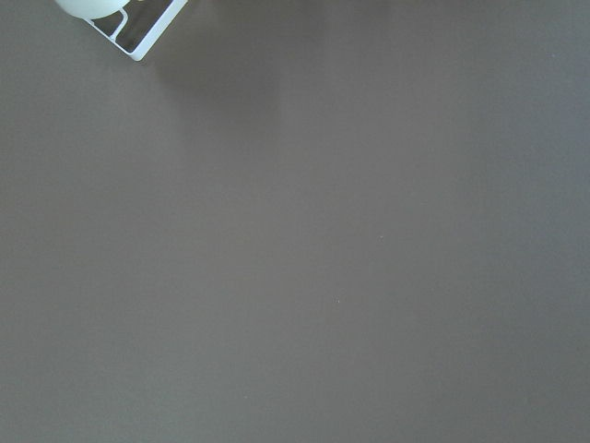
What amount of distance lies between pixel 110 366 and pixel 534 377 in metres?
0.35

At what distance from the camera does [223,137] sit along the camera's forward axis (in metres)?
0.36

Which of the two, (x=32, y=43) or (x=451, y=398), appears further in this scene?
(x=32, y=43)

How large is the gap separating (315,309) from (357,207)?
9.1 centimetres

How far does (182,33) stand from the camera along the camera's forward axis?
0.37m

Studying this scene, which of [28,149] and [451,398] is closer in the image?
[451,398]

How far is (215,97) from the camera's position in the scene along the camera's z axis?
0.36 m

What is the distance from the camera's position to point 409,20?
1.156ft

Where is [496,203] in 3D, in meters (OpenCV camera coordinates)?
(0.160, -0.016, 0.342)

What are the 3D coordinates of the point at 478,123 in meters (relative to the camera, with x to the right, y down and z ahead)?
(0.148, -0.081, 0.345)

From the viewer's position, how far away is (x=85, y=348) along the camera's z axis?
36.8cm

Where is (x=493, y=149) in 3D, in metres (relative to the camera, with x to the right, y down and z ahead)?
(0.159, -0.059, 0.344)

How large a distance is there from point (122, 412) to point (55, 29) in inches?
13.39

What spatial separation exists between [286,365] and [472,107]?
258mm

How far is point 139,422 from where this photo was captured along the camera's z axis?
1.189 feet

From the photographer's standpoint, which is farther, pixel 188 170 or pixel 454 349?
pixel 188 170

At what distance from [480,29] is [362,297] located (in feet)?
0.78

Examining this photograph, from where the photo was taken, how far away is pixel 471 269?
1.123 feet

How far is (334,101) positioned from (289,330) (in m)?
0.19

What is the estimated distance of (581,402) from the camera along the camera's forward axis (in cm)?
33.2

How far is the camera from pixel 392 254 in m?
0.35
